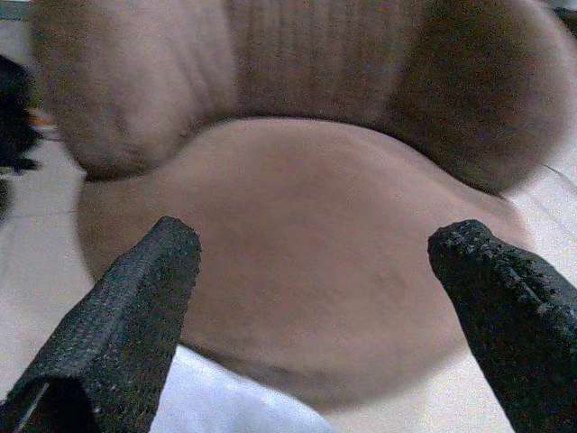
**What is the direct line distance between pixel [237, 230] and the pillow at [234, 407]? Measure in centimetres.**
Approx. 21.5 centimetres

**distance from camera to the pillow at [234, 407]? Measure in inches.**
Approx. 15.6 inches

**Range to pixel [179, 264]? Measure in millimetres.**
Approx. 89 millimetres

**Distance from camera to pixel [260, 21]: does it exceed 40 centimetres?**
Yes

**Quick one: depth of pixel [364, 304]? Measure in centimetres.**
Approx. 46.7 centimetres

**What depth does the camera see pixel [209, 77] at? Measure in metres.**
Approx. 0.650 metres

